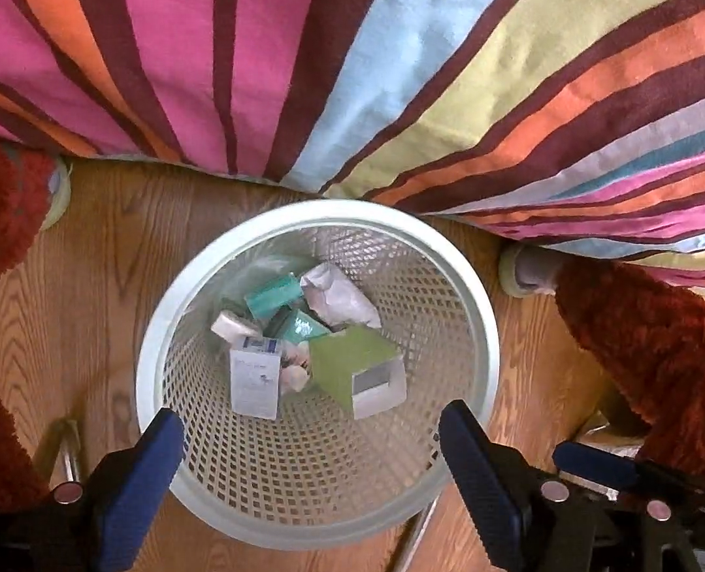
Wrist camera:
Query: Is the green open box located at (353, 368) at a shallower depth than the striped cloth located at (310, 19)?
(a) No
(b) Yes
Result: a
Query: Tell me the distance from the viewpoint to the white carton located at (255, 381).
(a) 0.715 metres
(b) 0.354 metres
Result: b
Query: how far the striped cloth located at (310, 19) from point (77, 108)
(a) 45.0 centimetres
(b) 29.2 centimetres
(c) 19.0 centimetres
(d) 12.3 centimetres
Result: d
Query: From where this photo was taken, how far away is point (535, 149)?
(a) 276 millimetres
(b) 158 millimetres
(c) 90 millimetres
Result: b
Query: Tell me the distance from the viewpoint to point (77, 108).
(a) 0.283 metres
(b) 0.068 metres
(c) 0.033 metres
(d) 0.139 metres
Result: d
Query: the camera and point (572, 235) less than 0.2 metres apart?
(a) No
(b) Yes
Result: a
